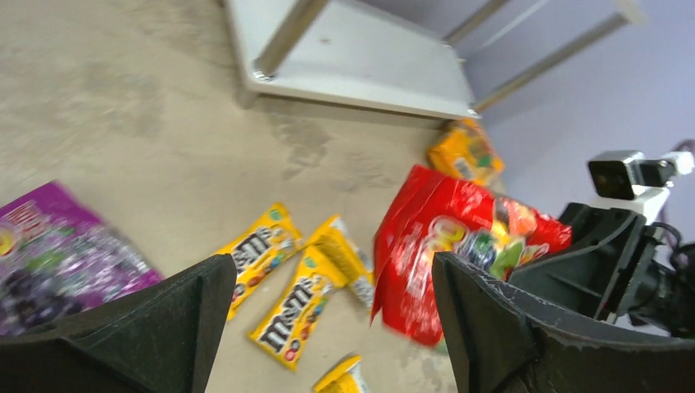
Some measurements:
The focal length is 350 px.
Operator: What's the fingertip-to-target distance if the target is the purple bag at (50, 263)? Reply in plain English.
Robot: Straight-line range from the fingertips to the purple bag: 8.5 in.
